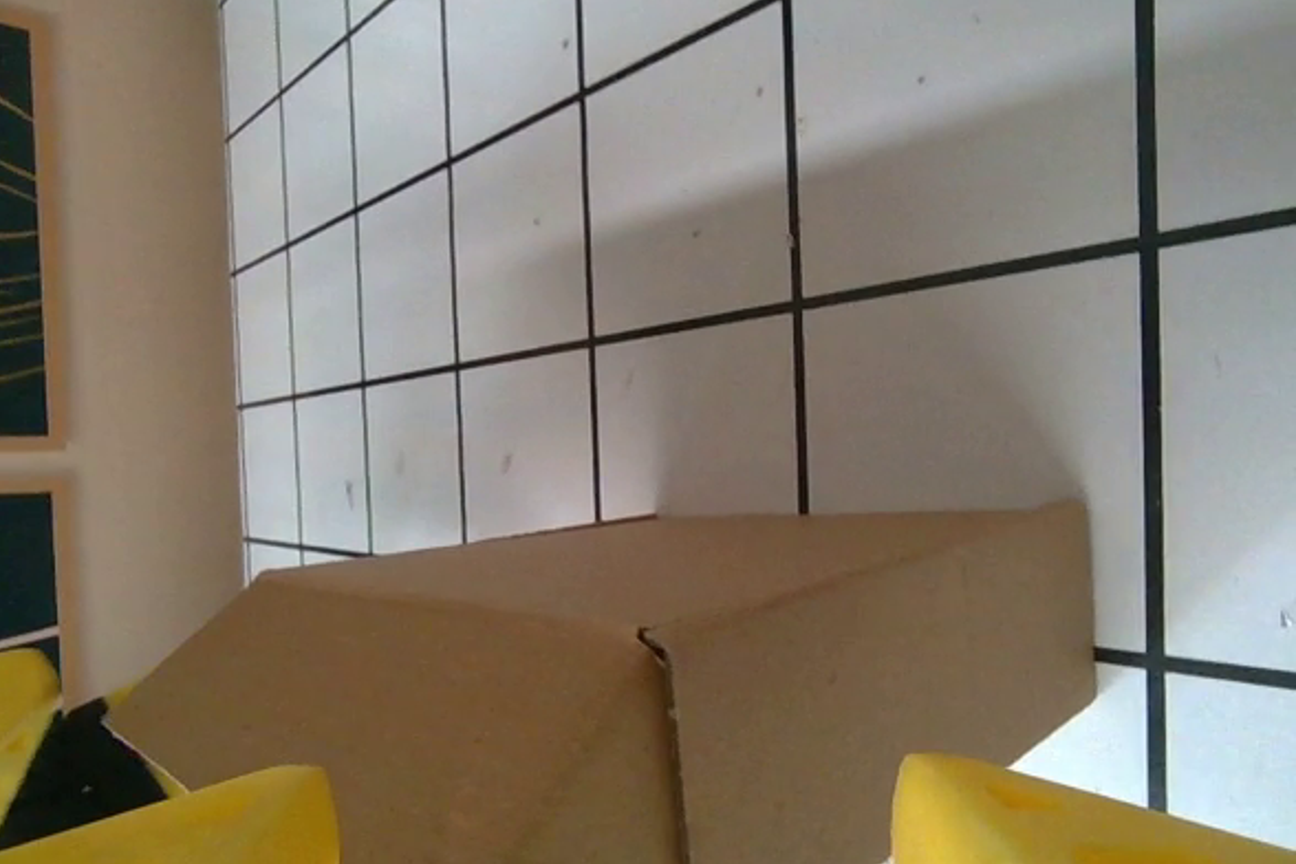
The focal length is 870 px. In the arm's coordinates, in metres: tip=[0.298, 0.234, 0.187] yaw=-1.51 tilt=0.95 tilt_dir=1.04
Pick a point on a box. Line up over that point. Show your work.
Box: pixel (635, 719)
Where the gripper would land: (1160, 621)
Gap right in the picture ~ -0.017 m
Gap up in the picture ~ 0.003 m
Picture right, in the arm's axes = (cos(yaw), sin(yaw)) = (cos(-1.51), sin(-1.51)) = (0.061, -0.998)
Picture up, in the arm's axes = (-sin(yaw), cos(yaw)) = (0.998, 0.061)
Move = gap right * picture right + gap up * picture up = -0.017 * (0.061, -0.998) + 0.003 * (0.998, 0.061) = (0.002, 0.017) m
Target = tip + move = (0.298, 0.234) + (0.002, 0.017) = (0.300, 0.251) m
Distance to move = sqrt(0.002**2 + 0.017**2) = 0.017 m
Lined up already (within 0.02 m)? 0.017 < 0.02, so yes
